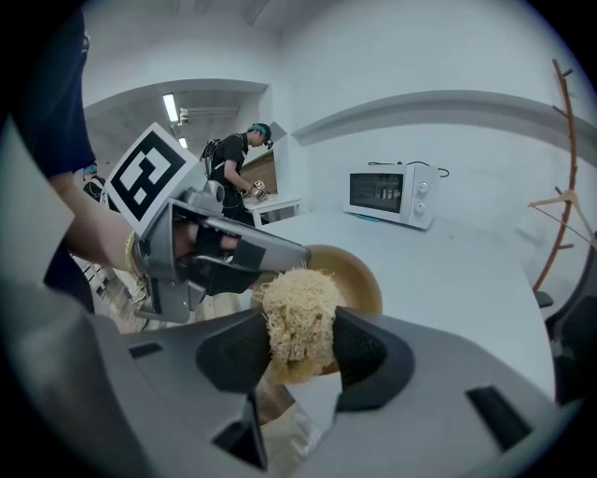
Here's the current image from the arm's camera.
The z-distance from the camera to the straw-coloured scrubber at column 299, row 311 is 85 mm.
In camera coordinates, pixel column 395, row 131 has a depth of 732 mm.
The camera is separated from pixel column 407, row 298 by 217 mm.
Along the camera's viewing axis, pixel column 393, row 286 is 253 mm out.
